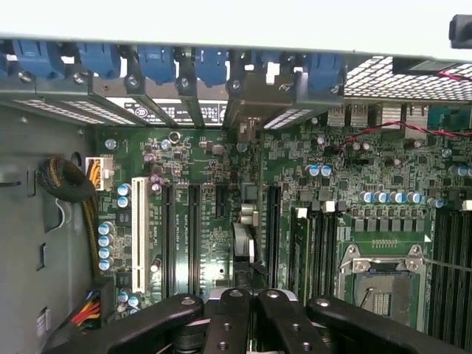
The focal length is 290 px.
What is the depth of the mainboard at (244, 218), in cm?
23.5
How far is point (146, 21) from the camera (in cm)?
7.2
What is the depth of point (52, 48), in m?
0.100
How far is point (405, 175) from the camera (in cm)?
23.6
